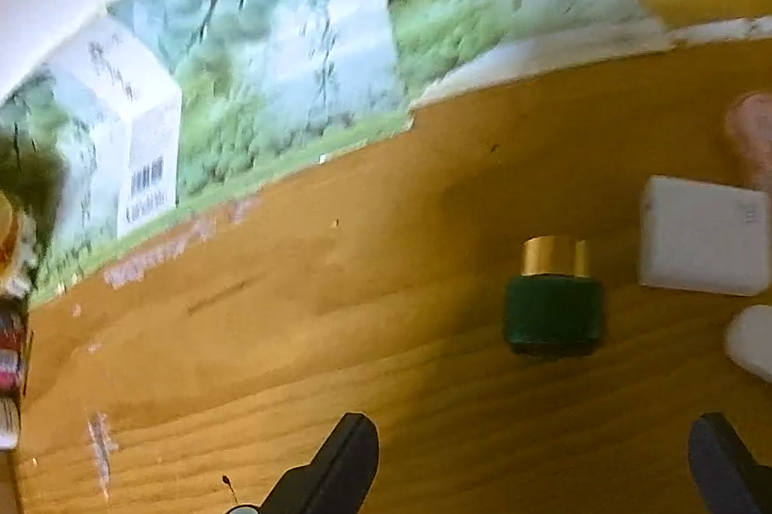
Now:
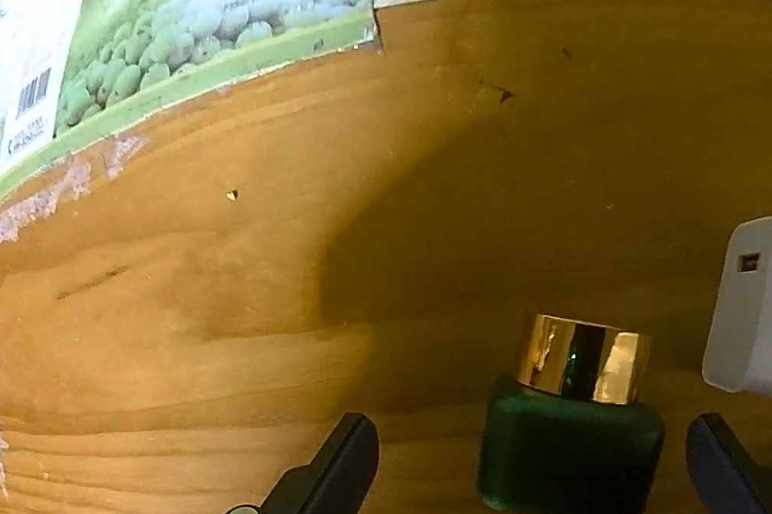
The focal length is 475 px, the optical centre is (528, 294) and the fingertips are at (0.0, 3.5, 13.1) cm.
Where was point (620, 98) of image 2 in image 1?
[561, 136]
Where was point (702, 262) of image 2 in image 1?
[628, 218]
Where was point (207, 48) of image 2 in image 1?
[302, 138]
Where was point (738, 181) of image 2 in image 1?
[644, 167]
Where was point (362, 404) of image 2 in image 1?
[430, 335]
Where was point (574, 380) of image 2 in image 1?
[550, 265]
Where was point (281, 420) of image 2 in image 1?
[377, 355]
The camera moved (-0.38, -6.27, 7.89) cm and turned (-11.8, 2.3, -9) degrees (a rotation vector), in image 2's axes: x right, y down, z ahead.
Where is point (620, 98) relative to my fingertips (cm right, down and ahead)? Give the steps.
Same point in image 1: (561, 136)
Lens distortion: significant, but it mostly cancels in the depth
With the camera's turn undone = (561, 136) rotated by (11.8, -2.3, 9) degrees = (579, 25)
Disparity in y = 25 - 98 = -73 px
Pixels from centre = 25 - 294 = -269 px
Depth = (focal length × move down - pixels from centre × move ahead) / disparity = (475 × (-6.27) - (-269) × 7.89) / (-73) = (-2978.25 - (-2122.41)) / (-73) = -855.84 / (-73) = 11.7 cm
Right of the camera ≈ 2.5 cm
Down from the camera ≈ -5.3 cm
From the fingertips = (right, down, depth) - fingertips = (2.5, -5.3, 11.7) - (0.0, 3.5, 13.1) = (2.5, -8.8, -1.4) cm
If I closed now, would that point be between the fingertips? no
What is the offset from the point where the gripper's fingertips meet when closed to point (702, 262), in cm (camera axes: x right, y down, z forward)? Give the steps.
Same point in image 1: (628, 218)
Lens distortion: small
With the camera's turn undone = (628, 218) rotated by (11.8, -2.3, 9) degrees = (632, 131)
Disparity in y = 131 - 262 = -131 px
Pixels from centre = 131 - 294 = -163 px
Depth = (focal length × move down - pixels from centre × move ahead) / disparity = (475 × (-6.27) - (-163) × 7.89) / (-131) = (-2978.25 - (-1286.07)) / (-131) = -1692.18 / (-131) = 12.9 cm
Right of the camera ≈ 5.0 cm
Down from the camera ≈ -0.9 cm
From the fingertips = (right, down, depth) - fingertips = (5.0, -0.9, 12.9) - (0.0, 3.5, 13.1) = (5.0, -4.4, -0.2) cm
If I closed now, would that point be between the fingertips? no
